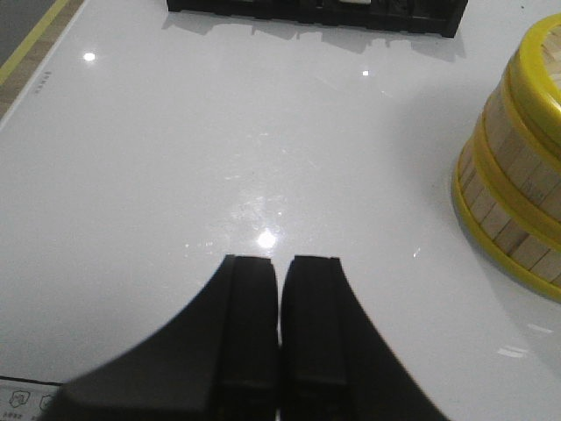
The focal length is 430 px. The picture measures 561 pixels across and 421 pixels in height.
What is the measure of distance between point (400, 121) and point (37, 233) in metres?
0.390

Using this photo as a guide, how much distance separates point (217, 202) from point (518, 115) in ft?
0.871

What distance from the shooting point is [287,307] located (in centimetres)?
9.7

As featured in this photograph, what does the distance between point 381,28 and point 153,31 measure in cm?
31.4

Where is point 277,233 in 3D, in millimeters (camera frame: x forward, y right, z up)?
(398, -4, -40)

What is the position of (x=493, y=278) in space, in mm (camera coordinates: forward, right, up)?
(377, 185, -76)

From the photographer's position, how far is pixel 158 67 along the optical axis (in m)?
0.542

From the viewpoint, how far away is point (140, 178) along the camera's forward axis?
1.417ft

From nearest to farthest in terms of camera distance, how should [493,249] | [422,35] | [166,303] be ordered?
1. [166,303]
2. [493,249]
3. [422,35]

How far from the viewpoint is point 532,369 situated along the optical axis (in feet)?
1.087

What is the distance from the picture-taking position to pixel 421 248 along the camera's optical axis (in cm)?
39.4

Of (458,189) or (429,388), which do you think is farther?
(458,189)

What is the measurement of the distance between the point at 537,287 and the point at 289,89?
1.086 feet

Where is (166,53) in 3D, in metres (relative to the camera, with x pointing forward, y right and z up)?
(0.560, -0.148, 0.179)

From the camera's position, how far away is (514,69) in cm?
33.5

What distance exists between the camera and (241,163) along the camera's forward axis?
0.449 metres

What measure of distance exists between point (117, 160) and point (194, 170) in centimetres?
8.0

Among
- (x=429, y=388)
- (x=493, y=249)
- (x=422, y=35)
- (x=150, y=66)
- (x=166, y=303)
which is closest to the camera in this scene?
(x=429, y=388)

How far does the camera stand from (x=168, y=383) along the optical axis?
66 millimetres

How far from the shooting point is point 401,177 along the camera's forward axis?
1.460 feet

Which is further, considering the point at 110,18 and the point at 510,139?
the point at 110,18

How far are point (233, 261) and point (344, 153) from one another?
369 mm

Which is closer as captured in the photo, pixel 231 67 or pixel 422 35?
pixel 231 67
